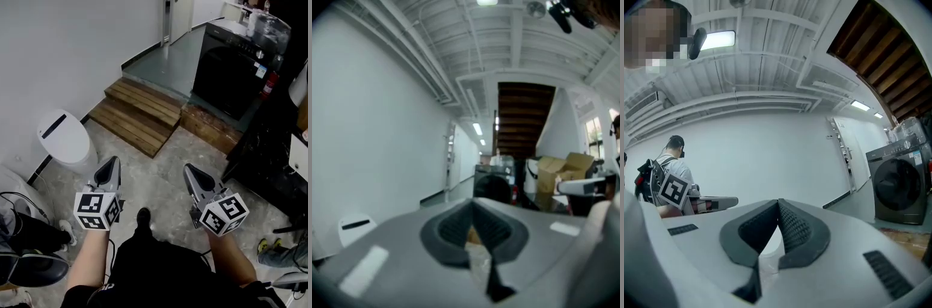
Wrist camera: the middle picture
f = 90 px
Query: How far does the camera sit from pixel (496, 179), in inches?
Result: 50.2 inches
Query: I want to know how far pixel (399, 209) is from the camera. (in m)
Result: 1.086 metres
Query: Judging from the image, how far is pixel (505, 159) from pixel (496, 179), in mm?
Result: 938 millimetres
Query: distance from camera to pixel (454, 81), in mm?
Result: 1659 millimetres
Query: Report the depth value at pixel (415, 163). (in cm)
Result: 147.1 centimetres
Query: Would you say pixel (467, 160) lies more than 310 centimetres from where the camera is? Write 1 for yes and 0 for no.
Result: 1
